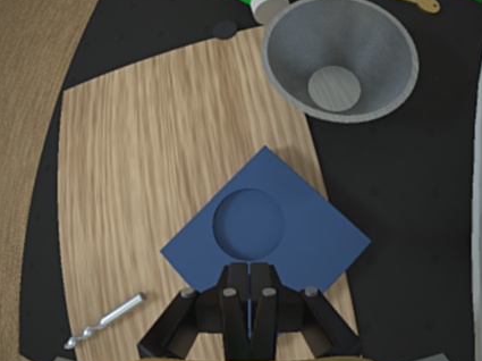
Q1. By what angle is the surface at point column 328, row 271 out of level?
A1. ~0 deg

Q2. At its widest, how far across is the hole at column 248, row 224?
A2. ~4.7 cm

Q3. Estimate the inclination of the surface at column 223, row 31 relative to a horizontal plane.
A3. ~0 deg

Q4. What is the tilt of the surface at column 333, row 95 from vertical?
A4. ~90 deg

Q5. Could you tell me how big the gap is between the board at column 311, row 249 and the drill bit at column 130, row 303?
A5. ~3.5 cm

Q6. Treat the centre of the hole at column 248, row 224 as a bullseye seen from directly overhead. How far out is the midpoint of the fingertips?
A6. ~3.1 cm

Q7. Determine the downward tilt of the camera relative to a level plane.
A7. ~73 deg

